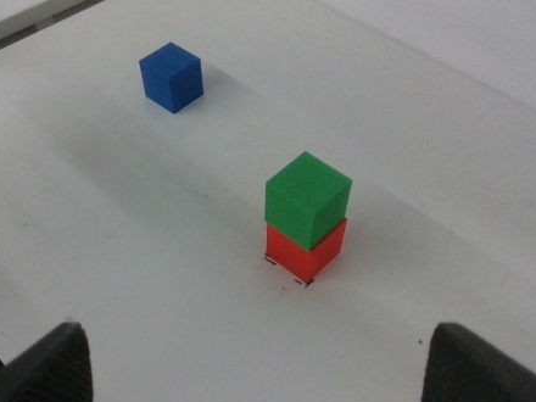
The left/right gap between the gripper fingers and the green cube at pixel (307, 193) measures 5.6cm to the right.
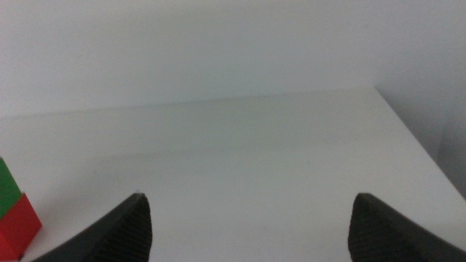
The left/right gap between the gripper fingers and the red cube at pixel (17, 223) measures 23.4cm to the left.
